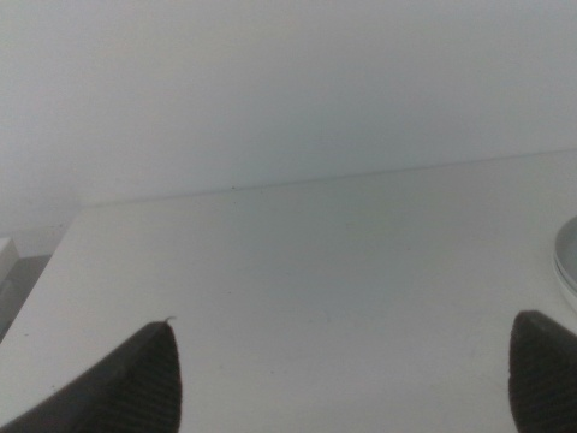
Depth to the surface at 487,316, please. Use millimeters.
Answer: It's about 388mm away.
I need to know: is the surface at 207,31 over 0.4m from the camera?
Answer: yep
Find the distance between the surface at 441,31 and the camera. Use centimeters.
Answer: Close to 57.5cm.
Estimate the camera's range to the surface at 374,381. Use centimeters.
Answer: Estimated at 34.6cm.
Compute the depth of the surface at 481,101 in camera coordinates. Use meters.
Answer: 0.614m from the camera.
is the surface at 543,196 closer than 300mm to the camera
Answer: nope
